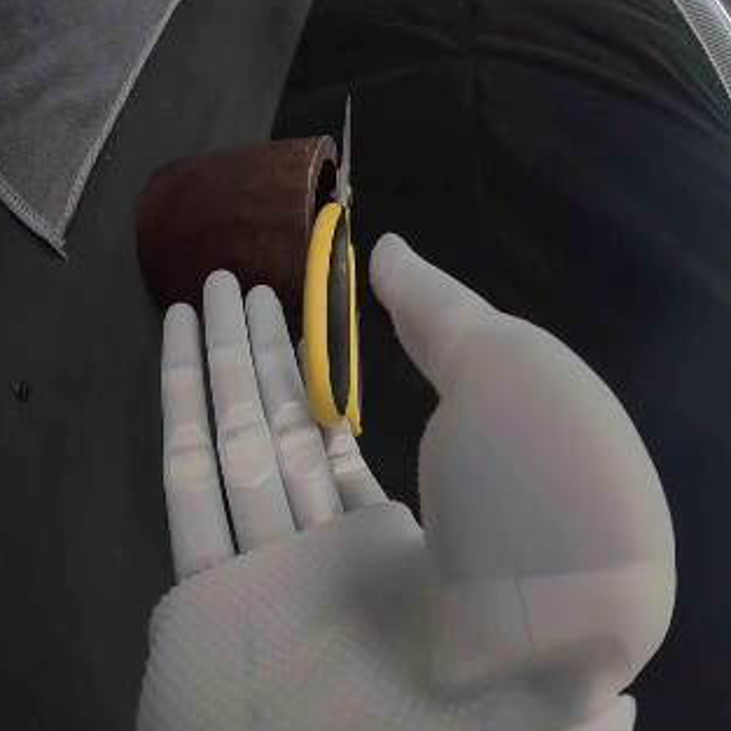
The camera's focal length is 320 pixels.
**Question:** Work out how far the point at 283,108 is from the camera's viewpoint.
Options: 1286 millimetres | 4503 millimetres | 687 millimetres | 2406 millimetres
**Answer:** 687 millimetres

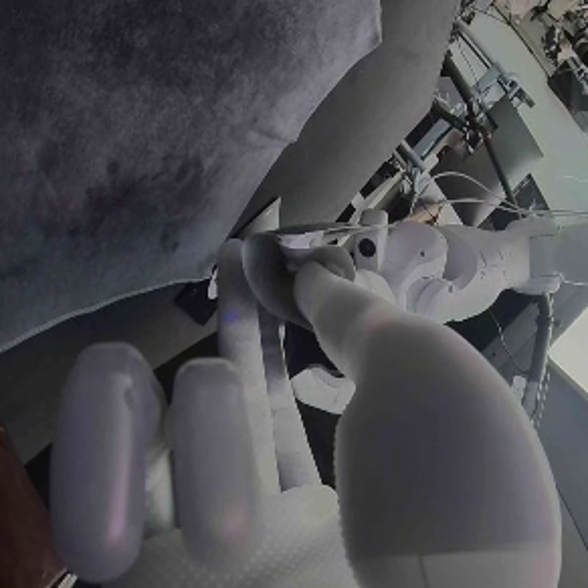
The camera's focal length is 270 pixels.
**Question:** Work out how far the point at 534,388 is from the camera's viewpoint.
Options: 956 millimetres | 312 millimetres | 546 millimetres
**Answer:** 546 millimetres

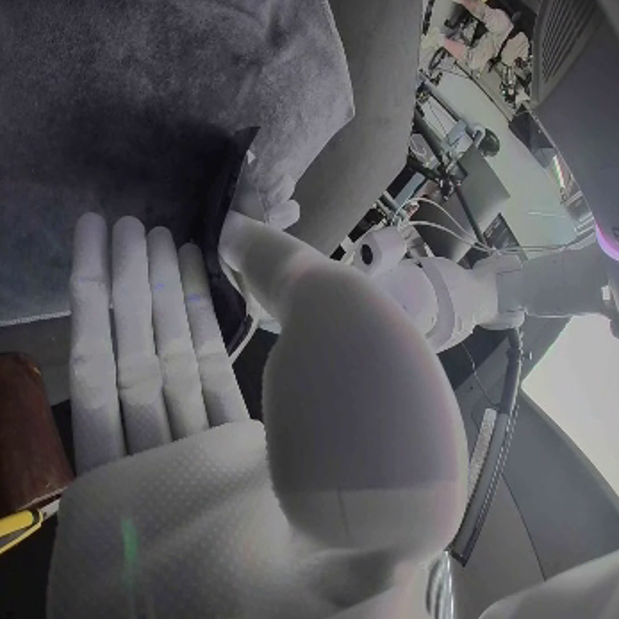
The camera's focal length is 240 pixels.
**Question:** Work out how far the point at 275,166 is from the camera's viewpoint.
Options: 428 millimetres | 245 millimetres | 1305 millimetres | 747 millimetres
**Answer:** 245 millimetres

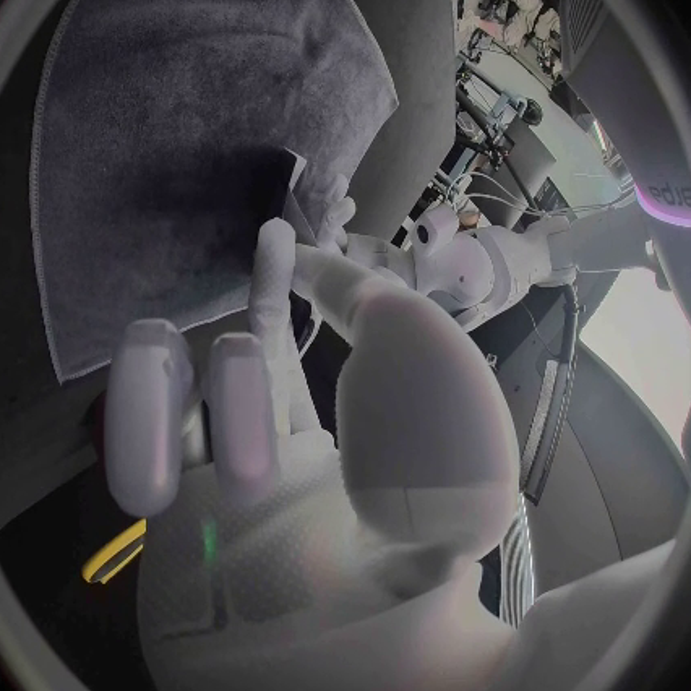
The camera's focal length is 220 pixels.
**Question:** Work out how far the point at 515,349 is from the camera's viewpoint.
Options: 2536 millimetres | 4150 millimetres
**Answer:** 2536 millimetres

